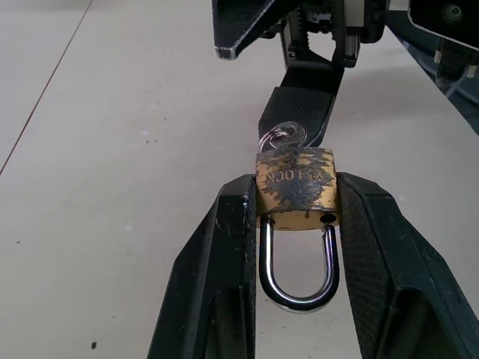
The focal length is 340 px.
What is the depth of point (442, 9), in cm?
13.9
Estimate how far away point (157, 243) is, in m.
0.212
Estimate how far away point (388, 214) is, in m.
0.072
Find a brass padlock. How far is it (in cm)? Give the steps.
Pixel: (294, 176)
Endpoints: (294, 148), (299, 229)
Apparent span = √((299 − 294)² + (229 − 148)²) = 81 px
Actual span ≈ 2.4 cm
Distance from the camera = focal length × actual span / apparent span = 340 × 2.4 / 81 = 10.1 cm
